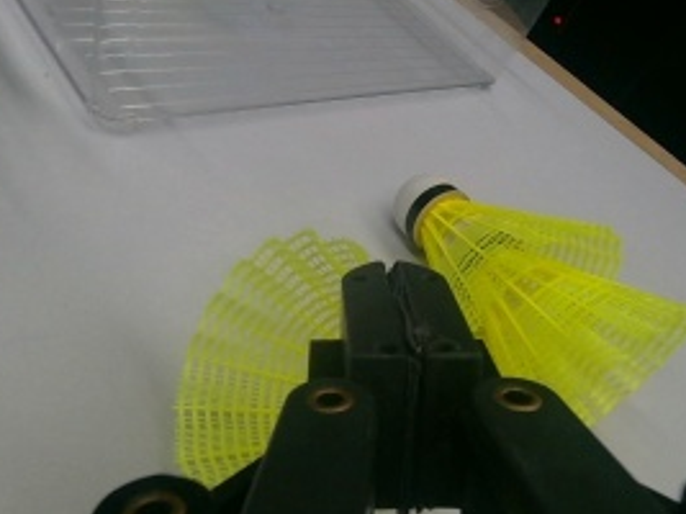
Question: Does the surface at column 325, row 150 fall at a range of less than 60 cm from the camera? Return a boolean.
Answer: True

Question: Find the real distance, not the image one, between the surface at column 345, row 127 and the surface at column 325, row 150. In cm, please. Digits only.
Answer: 2.5

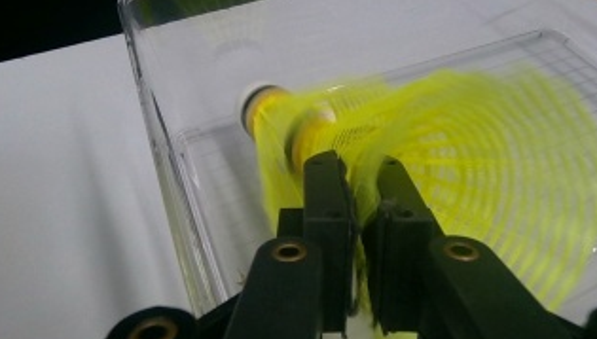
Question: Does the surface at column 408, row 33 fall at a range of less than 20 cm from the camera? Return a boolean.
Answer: False

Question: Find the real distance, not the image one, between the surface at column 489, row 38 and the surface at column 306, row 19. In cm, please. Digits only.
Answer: 12.2

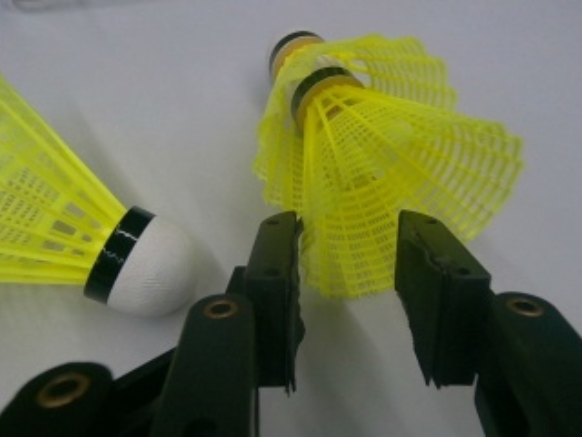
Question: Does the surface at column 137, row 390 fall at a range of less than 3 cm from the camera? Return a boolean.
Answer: False

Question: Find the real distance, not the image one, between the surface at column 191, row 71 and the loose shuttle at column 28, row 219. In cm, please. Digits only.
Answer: 10.3

